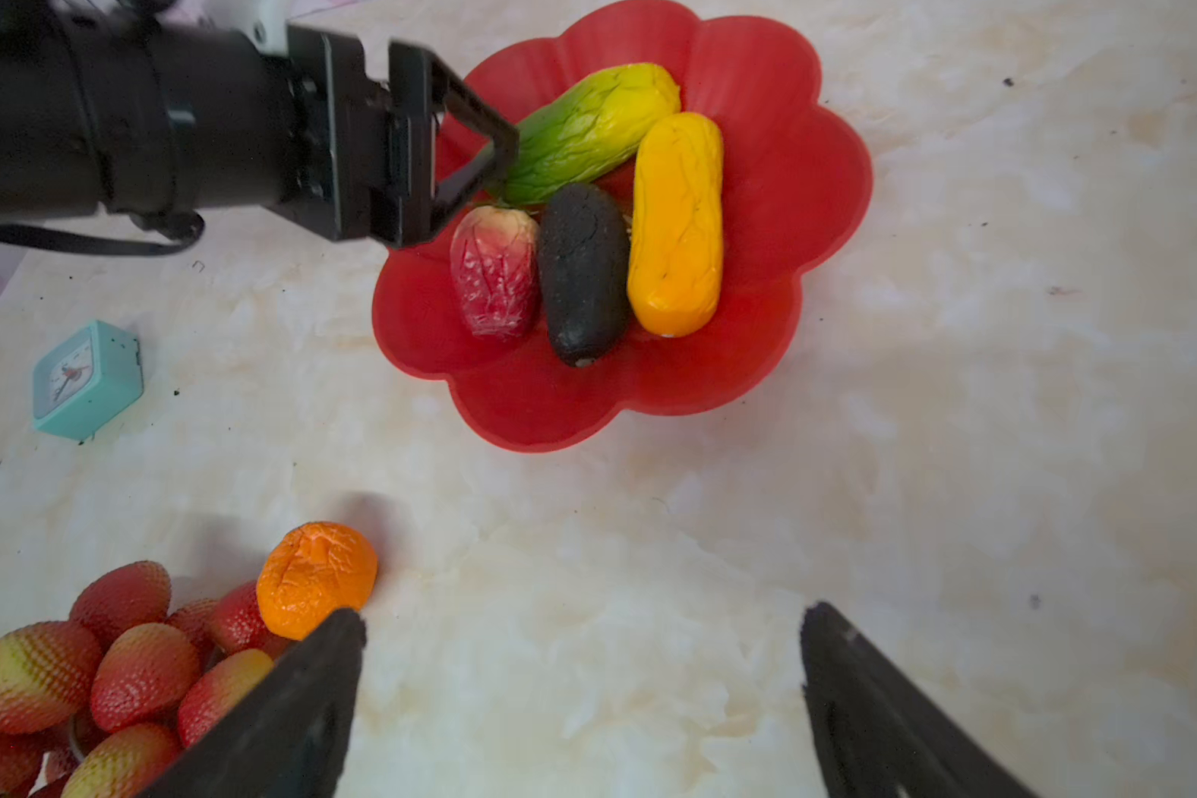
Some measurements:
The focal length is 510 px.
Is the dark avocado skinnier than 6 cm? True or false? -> true
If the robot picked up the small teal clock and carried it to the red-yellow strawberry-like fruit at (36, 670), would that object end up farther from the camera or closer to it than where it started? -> closer
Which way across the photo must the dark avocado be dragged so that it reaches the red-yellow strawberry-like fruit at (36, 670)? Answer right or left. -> left
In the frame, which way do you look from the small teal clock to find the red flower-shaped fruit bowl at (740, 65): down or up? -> up
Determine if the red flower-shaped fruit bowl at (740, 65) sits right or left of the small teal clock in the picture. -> right
